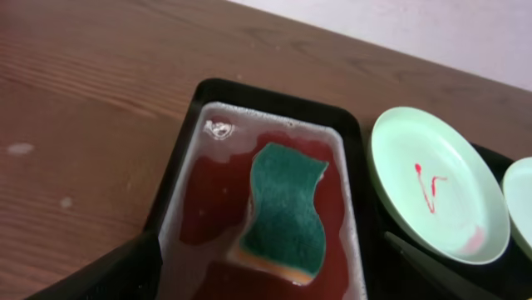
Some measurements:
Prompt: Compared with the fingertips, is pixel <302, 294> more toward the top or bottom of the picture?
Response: Bottom

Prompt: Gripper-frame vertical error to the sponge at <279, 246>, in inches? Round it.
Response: Down: 4 inches

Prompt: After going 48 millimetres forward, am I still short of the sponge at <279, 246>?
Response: Yep

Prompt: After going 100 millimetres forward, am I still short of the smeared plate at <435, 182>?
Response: Yep

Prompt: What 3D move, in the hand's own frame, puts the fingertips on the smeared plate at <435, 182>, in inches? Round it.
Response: Right: 8 inches; down: 4 inches; forward: 8 inches

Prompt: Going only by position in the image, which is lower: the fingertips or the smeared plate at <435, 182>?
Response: The fingertips

